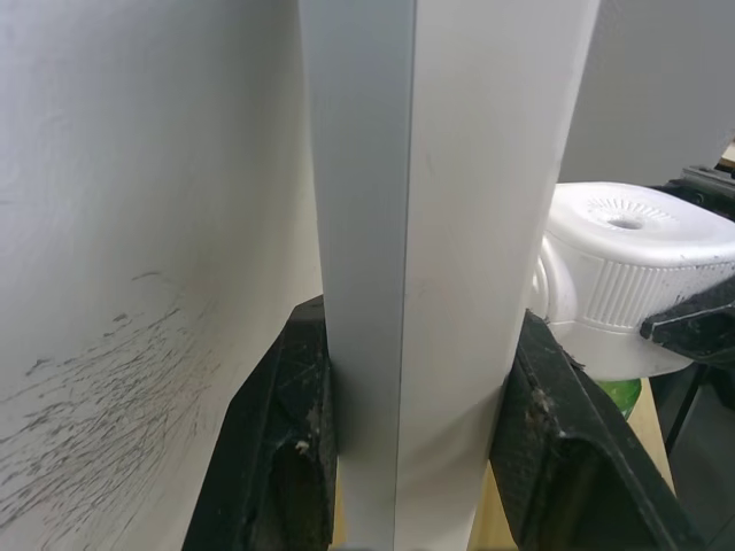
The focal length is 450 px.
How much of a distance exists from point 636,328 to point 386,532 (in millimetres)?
72

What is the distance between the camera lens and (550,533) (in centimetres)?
6.5

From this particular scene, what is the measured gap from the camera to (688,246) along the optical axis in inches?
3.92

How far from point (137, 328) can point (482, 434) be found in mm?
67

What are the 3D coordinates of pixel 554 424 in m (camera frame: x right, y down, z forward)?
(0.024, 0.019, 0.058)

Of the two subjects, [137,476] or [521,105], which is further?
[137,476]

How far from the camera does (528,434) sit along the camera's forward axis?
0.206ft

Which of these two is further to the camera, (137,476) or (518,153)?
(137,476)

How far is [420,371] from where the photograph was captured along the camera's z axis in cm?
6.5

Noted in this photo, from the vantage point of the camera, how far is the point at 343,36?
5.0 centimetres

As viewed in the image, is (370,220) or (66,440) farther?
(66,440)

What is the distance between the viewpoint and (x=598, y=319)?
4.14 inches

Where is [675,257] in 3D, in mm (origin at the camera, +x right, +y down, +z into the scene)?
(68, -4, 98)

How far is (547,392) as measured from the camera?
2.42 inches

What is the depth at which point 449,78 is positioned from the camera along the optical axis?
49 mm

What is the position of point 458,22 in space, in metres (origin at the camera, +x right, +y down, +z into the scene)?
(0.010, -0.027, 0.048)

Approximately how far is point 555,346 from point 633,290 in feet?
0.142

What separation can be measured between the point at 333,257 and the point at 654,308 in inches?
3.21

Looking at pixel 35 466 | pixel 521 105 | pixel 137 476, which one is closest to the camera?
pixel 521 105

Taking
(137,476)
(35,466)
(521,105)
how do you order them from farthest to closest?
(137,476)
(35,466)
(521,105)

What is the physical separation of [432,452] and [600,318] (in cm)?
5.7

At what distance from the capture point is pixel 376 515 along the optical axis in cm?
8.6
